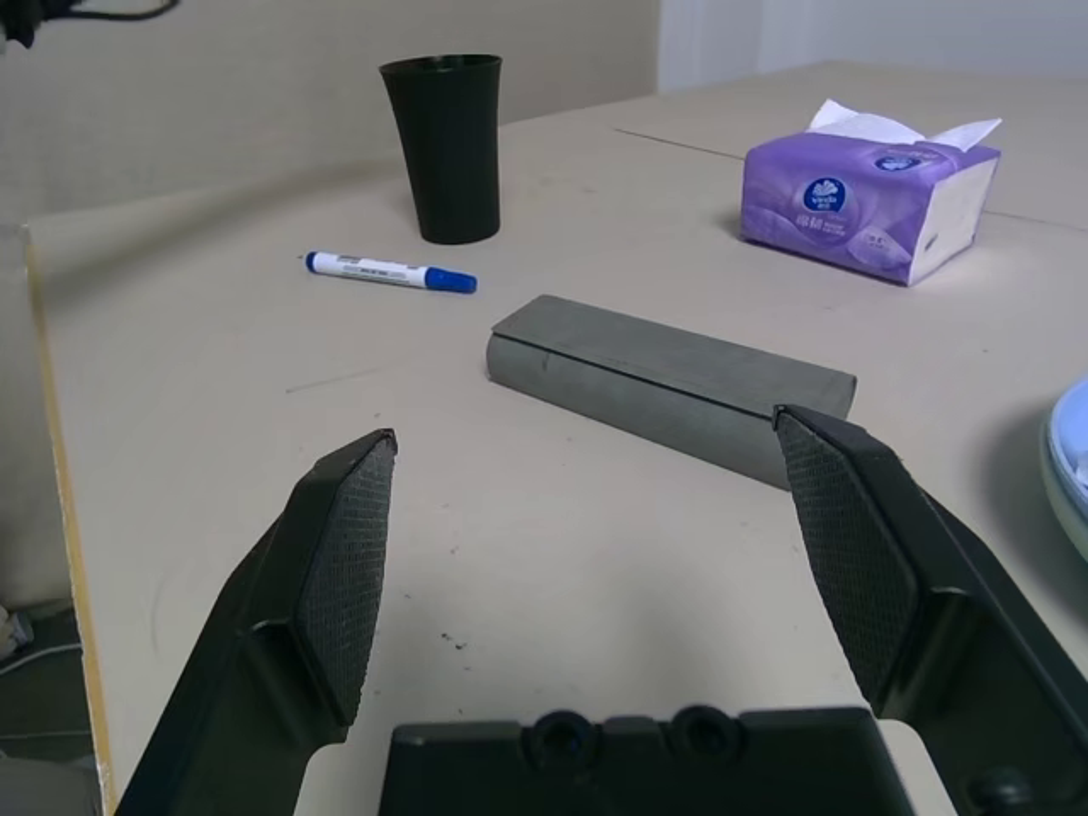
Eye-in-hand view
> When passing the white tissue over to the black cup, does the object travel rightward in the photo?
No
> A speaker who always confuses left and right asks for 'the right one' of the black cup and the white tissue in this picture. Which do they actually want, the white tissue or the black cup?
The black cup
> If this photo were printed on thin paper and viewed from the front, which side would the purple tissue box near <886, 211> be on, right or left?
Right
